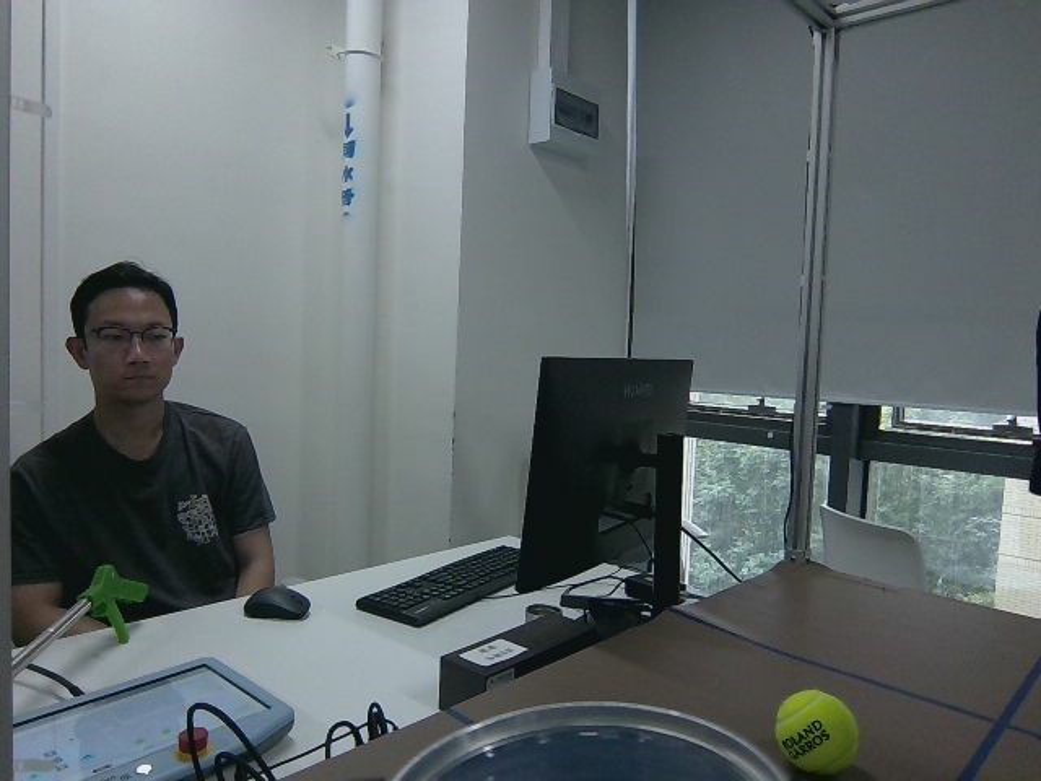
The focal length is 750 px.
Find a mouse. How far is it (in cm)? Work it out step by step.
Location: (283, 602)
Edge pixels: (246, 602), (309, 602)
Span in pixels = 309 − 246 = 63 px
Actual span ≈ 10.0 cm
Depth = focal length × actual span / span in pixels = 750 × 10.0 / 63 = 119.0 cm
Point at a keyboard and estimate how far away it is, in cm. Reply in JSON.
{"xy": [431, 594], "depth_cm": 131.0}
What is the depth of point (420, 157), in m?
2.412
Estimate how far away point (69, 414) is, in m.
2.148
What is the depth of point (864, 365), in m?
2.500
